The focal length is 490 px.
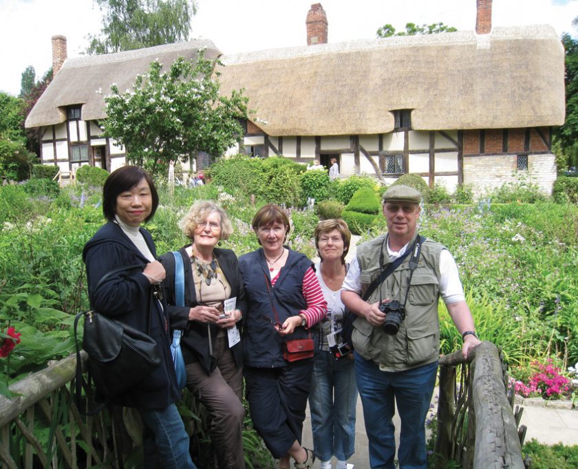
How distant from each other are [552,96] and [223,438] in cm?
1799

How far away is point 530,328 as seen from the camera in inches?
193

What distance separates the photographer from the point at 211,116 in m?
15.4

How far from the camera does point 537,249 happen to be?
641cm

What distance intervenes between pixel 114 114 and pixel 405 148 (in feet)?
33.0

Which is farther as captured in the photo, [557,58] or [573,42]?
[573,42]

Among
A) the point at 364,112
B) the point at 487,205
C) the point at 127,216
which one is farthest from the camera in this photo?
the point at 364,112

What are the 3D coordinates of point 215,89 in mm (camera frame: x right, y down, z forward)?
(-2309, -4543, 15453)

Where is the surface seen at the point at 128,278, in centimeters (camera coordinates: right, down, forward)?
(-64, 17, 196)

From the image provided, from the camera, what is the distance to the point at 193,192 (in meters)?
11.5

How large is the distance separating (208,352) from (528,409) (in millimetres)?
3071

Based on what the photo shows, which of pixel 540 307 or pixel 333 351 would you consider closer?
pixel 333 351

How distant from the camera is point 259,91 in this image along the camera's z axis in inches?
798

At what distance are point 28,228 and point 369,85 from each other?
52.7 ft

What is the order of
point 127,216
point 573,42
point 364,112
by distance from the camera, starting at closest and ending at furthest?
point 127,216 → point 364,112 → point 573,42

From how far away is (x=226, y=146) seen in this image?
16016 mm

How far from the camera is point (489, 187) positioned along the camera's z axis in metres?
17.0

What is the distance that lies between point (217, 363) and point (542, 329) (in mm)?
3649

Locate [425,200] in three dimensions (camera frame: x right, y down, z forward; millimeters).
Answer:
(4042, -1008, 14648)

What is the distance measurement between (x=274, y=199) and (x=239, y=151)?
21.3ft

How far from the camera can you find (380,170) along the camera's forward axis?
1822 cm

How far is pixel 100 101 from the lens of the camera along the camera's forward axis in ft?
70.5
